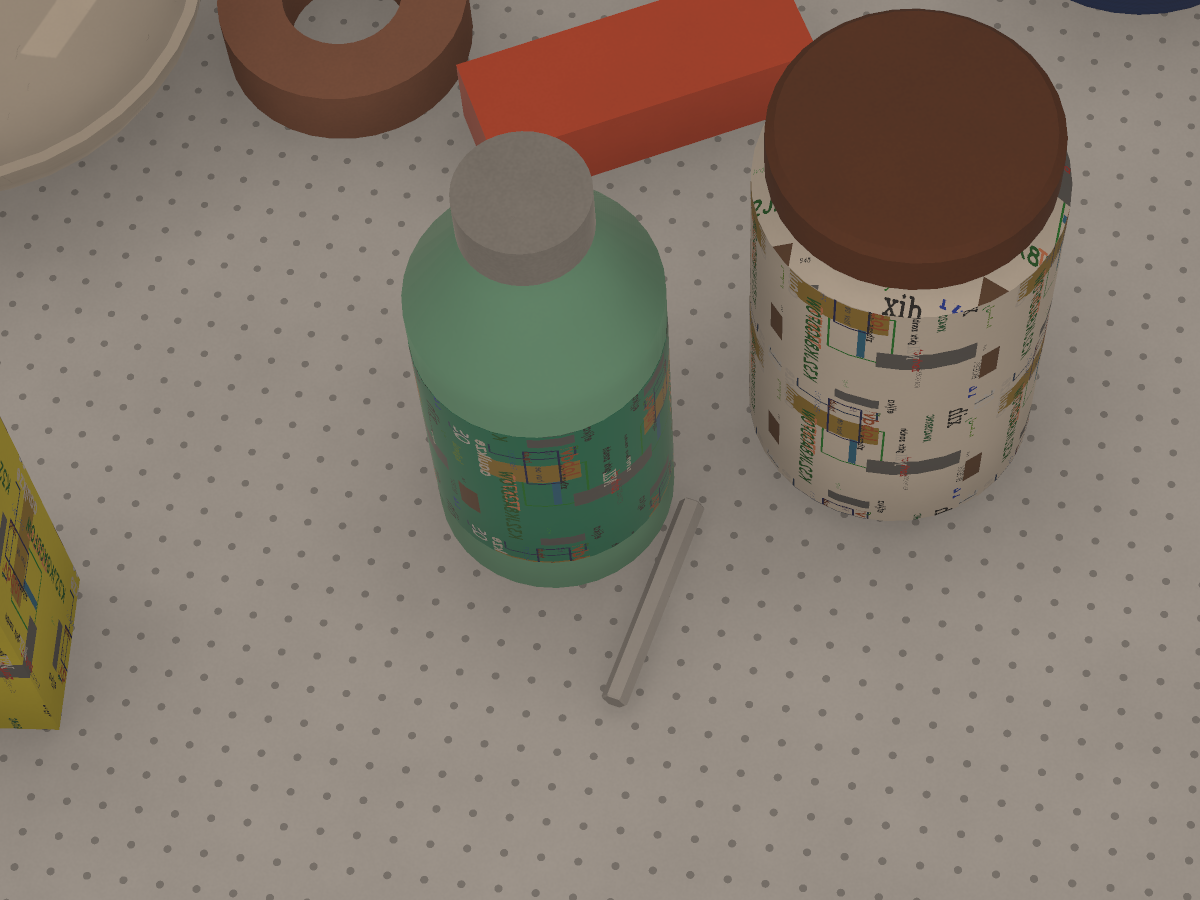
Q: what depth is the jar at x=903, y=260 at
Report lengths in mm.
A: ~605 millimeters
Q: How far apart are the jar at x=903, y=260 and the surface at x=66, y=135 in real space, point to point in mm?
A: ~265 millimeters
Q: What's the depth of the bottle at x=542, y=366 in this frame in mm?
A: ~622 millimeters
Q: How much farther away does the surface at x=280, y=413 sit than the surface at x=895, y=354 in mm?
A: ~102 millimeters
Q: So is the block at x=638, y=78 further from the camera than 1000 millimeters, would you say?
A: no
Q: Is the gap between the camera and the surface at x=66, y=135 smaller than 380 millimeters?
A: no
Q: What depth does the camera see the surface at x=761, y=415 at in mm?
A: ~707 millimeters
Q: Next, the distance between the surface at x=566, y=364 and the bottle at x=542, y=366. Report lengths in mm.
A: ~5 millimeters
